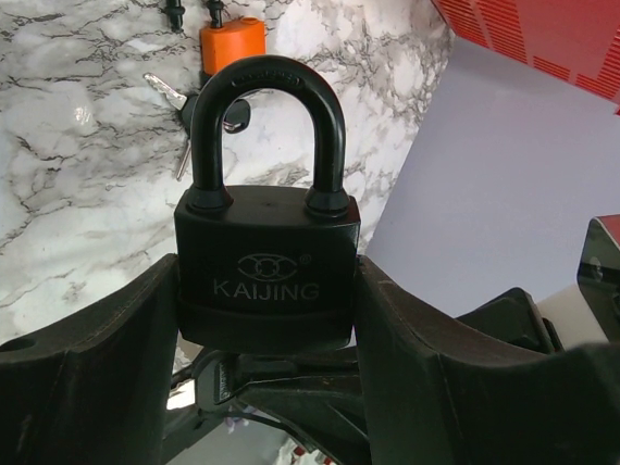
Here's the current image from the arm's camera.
Of the black KAIJING-branded padlock at (268, 252) and the red basket at (548, 5), which one is farther from the camera?

red basket

What's your best estimate of how long the black KAIJING-branded padlock at (268, 252) is (centimetres)? Number only.

8.4

How far are the red basket at (548, 5) and the black KAIJING-branded padlock at (268, 252) from each other (centimetres)? Number only.

32.7

How wide is the black KAIJING-branded padlock at (268, 252), for grasping purposes (centimetres)? Number only.

5.2

